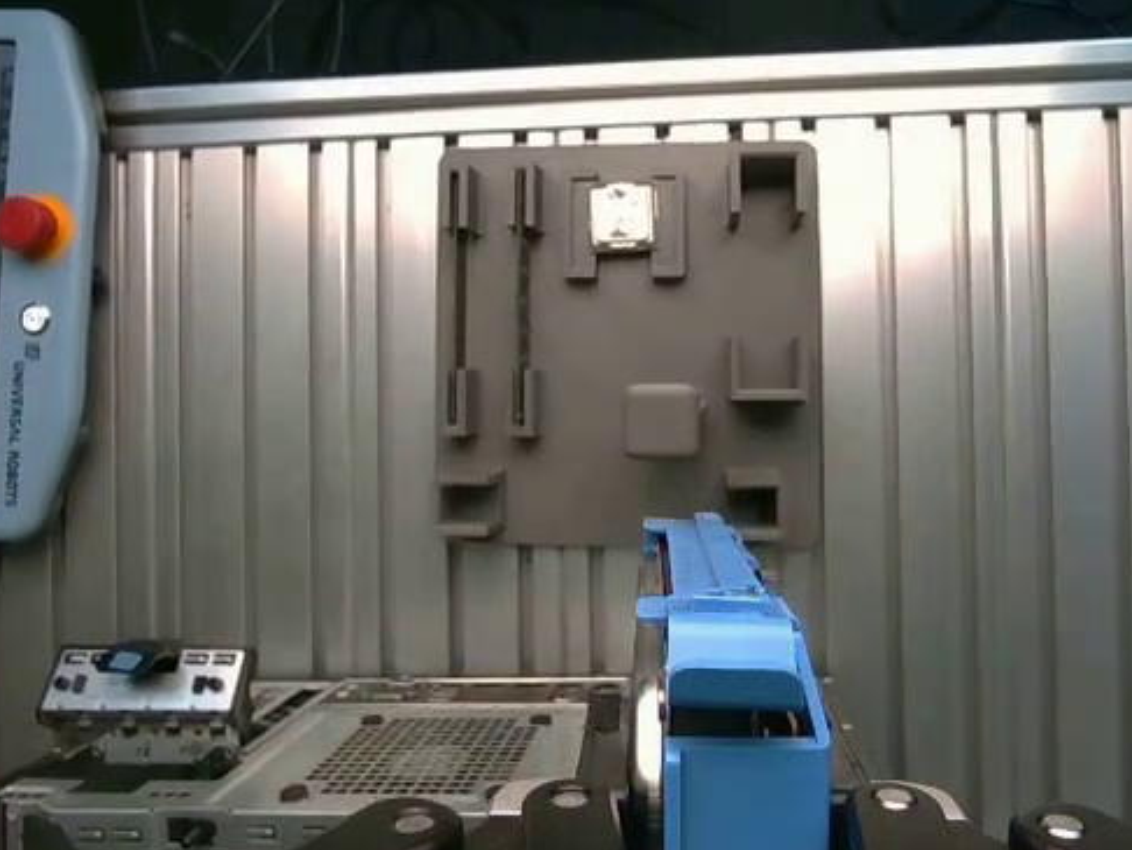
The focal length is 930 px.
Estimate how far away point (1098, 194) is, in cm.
48.6
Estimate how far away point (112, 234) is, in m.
0.534
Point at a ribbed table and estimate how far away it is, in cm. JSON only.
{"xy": [1058, 394], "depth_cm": 48.4}
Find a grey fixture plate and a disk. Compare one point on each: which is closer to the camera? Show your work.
Grey fixture plate: pixel (625, 350), depth ≈ 49.8 cm
Disk: pixel (734, 734), depth ≈ 12.2 cm
Compare the depths: 12.2 < 49.8
Closer: disk
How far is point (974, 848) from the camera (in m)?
0.111
